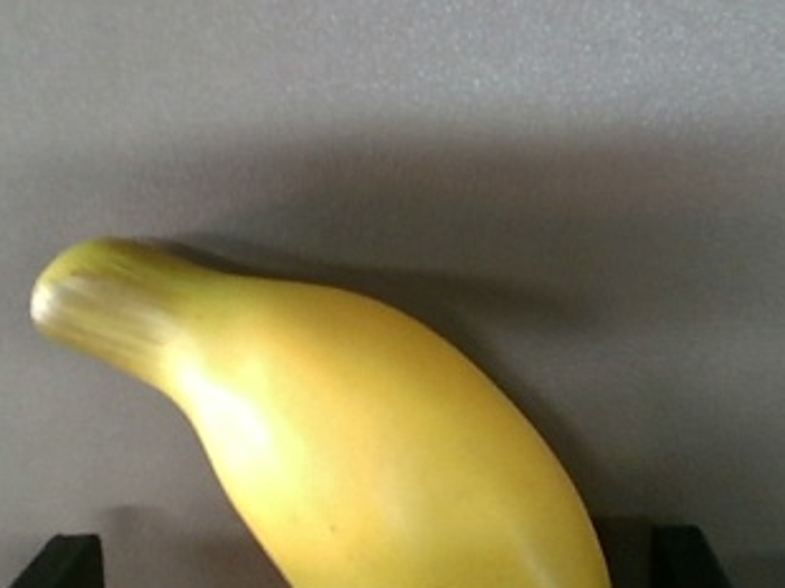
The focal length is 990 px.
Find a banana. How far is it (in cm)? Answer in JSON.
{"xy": [426, 530], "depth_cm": 12.3}
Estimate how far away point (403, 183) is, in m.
0.15
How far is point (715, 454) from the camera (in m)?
0.15
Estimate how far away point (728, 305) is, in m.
0.14
